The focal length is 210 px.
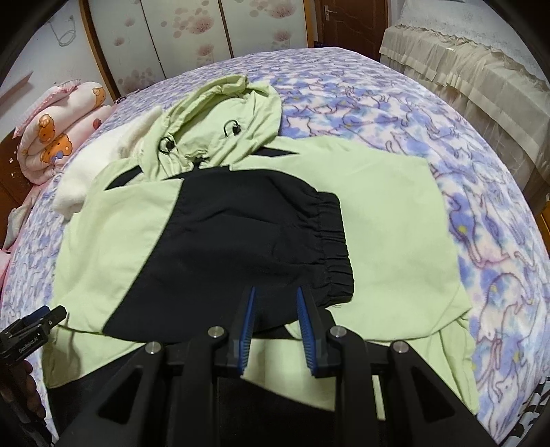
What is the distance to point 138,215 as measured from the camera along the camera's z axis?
224mm

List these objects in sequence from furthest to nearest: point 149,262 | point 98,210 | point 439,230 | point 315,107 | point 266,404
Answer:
point 315,107 > point 98,210 > point 149,262 > point 439,230 > point 266,404

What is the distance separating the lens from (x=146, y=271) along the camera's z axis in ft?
0.629

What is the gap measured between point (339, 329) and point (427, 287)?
119mm

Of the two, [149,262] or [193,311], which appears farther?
[149,262]

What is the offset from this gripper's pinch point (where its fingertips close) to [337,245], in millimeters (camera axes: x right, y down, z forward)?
(52, -29, 49)

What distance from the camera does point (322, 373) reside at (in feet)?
0.210

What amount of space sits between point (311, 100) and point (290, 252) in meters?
0.338

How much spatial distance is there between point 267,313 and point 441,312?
147 mm

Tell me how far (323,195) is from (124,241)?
0.240 metres

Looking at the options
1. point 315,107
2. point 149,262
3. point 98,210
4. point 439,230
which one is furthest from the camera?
point 315,107

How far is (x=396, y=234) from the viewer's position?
17.2 centimetres

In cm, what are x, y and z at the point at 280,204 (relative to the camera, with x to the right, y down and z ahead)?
(0.5, -3.2, 20.8)

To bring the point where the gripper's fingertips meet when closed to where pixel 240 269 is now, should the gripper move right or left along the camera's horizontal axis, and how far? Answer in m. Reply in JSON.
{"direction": "left", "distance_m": 0.031}

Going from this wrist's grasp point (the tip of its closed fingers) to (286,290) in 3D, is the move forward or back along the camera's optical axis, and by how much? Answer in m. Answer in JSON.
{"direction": "forward", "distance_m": 0.034}

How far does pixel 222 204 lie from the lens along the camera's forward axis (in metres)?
0.211

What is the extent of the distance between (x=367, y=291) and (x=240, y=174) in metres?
0.177

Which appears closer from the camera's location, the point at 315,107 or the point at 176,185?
the point at 176,185

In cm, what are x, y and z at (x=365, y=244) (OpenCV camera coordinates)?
(8.0, 0.7, 17.7)

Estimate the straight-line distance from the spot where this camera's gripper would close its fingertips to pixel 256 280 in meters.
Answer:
0.046

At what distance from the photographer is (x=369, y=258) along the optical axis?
16.9cm

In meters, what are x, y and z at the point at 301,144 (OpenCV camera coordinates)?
(0.036, -0.128, 0.273)

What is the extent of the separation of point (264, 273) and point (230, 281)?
32 mm

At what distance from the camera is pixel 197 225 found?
205 millimetres

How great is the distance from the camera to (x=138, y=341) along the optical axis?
153 mm

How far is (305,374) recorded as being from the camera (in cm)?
12.8

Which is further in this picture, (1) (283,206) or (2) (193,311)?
(1) (283,206)
